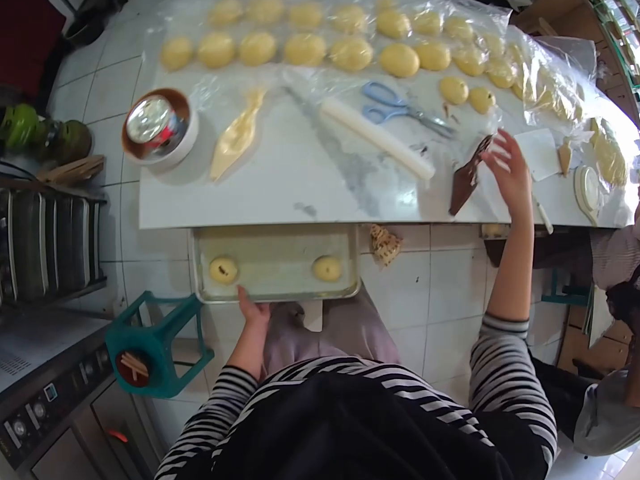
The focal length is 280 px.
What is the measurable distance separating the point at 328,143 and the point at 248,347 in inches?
16.36

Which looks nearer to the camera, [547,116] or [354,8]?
[354,8]

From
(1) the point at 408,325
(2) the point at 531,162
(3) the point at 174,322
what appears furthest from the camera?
(1) the point at 408,325

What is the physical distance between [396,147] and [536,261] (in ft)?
3.650

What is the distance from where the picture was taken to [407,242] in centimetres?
130.3

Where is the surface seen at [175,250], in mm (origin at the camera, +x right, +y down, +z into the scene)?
(-681, 46, 1176)

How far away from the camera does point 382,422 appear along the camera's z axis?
0.186 m

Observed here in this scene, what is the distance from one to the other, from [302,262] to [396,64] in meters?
0.481

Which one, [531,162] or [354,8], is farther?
[531,162]

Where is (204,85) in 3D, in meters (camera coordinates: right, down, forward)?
(-0.211, -0.279, 0.410)

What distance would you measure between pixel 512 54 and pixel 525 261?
1.782 feet

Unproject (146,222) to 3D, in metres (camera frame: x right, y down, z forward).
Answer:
(-0.301, -0.031, 0.409)

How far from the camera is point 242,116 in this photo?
0.402m

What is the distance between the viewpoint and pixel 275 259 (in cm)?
64.3

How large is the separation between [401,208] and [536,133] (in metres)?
0.447

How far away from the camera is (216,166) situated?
1.328 feet

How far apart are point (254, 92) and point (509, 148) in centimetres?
41.3

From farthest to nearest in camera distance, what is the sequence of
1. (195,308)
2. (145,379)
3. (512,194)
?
(195,308) > (145,379) > (512,194)

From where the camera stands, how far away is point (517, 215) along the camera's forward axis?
0.325 m

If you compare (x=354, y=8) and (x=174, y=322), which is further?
(x=174, y=322)

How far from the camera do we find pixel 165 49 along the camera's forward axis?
364 millimetres

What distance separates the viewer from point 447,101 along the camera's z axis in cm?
46.1

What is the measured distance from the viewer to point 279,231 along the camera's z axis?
63.7 centimetres
